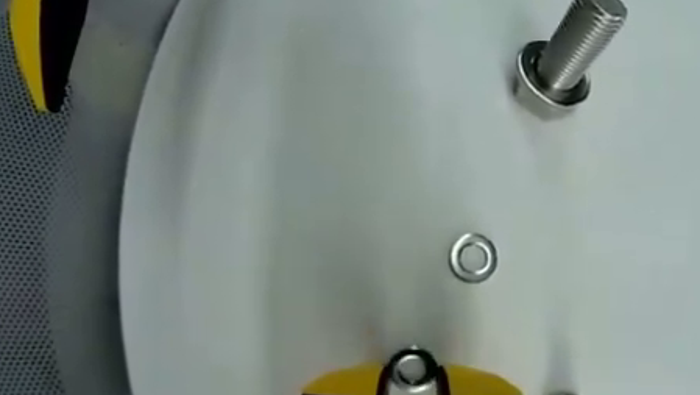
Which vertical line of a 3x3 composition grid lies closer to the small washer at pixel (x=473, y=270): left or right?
right
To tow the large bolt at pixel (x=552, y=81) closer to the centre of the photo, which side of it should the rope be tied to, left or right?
left
